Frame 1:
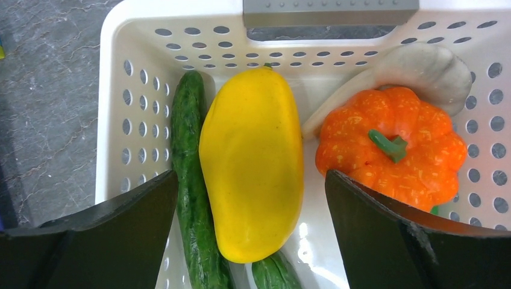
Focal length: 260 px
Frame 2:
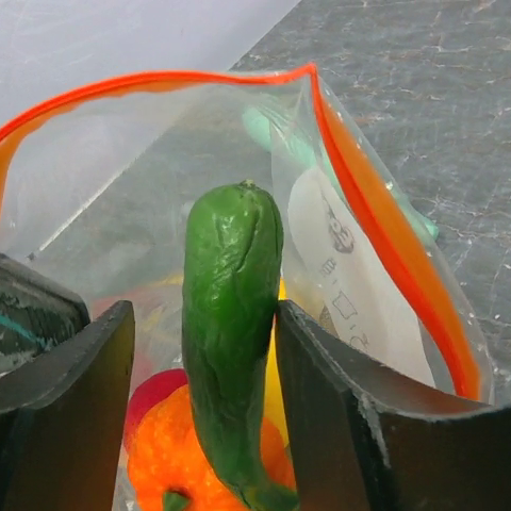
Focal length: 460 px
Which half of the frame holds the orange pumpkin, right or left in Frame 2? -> left
